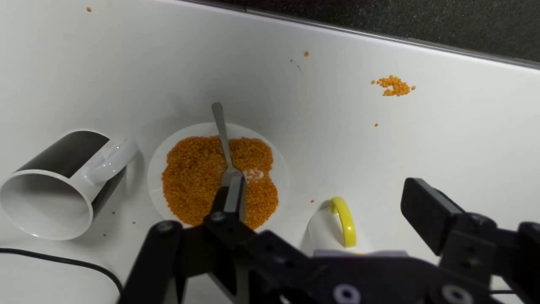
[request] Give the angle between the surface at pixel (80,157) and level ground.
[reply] Roughly 90 degrees.
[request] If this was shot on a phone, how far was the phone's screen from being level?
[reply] Roughly 28 degrees.
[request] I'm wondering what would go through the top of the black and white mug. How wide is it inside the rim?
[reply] Roughly 8 centimeters.
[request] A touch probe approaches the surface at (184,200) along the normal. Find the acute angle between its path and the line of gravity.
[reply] Roughly 6 degrees.
